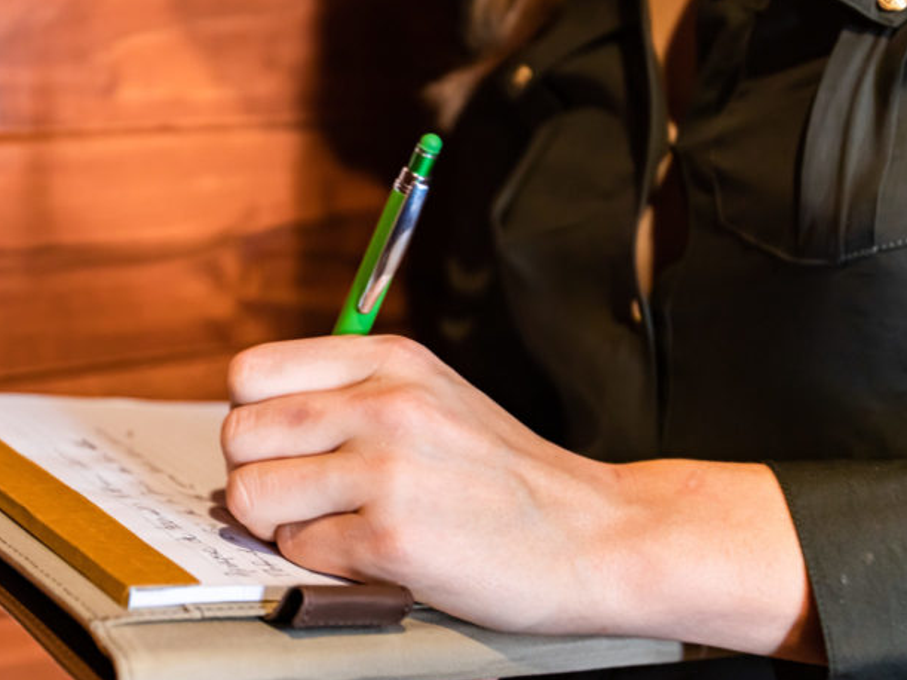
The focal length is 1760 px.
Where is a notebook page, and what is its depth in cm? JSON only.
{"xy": [147, 481], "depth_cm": 54.5}
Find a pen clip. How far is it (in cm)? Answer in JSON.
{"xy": [394, 242], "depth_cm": 52.4}
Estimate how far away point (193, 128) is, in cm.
72.9
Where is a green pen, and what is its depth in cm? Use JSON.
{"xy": [388, 242], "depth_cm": 52.4}
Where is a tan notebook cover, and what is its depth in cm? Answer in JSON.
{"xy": [192, 628], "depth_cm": 45.2}
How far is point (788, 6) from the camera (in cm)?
59.1
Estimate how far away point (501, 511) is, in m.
0.489
